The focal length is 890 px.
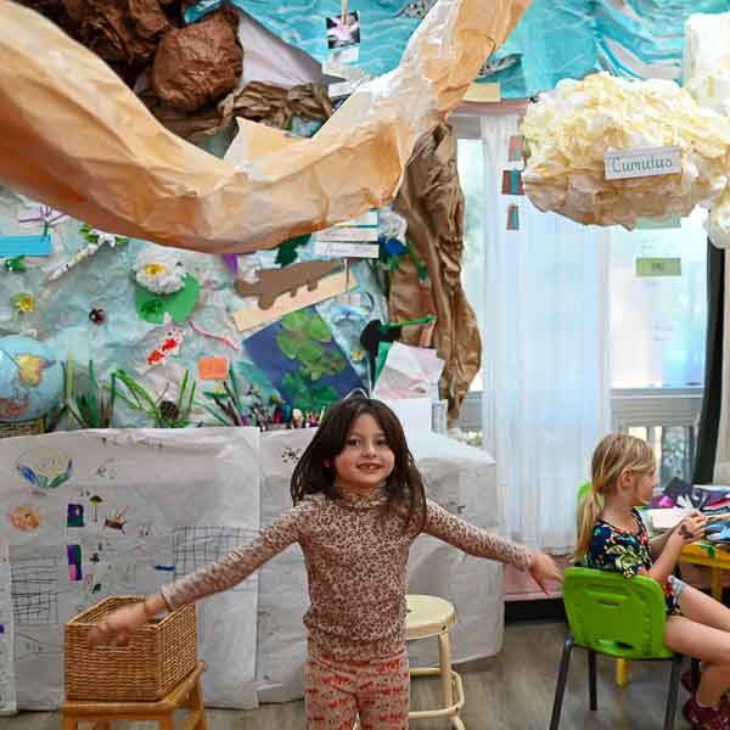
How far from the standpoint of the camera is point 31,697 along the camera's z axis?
9.16 ft

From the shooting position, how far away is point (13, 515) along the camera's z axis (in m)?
2.78

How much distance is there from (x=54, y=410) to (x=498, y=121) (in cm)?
185

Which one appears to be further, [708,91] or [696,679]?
[696,679]

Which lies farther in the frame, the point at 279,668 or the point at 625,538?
the point at 279,668

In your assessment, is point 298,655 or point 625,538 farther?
point 298,655

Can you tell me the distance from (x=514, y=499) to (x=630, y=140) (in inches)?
74.3

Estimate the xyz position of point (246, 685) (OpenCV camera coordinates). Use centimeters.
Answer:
(-37, 101, 279)

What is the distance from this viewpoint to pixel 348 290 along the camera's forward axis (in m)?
3.09

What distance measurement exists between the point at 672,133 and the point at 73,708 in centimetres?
190

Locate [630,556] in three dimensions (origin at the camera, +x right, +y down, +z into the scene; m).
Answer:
(0.66, 0.48, 2.20)

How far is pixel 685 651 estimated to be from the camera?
220cm

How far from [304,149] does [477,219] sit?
2824mm

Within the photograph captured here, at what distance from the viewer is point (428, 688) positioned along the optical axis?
2889 mm

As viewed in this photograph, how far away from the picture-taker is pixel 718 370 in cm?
330

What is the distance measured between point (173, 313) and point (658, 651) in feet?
5.96

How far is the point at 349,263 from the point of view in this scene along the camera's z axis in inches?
122

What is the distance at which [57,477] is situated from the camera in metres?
2.79

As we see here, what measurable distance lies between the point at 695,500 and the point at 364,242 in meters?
1.40

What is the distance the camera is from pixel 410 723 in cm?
267

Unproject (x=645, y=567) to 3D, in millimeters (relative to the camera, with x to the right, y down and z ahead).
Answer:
(705, 509, 2229)
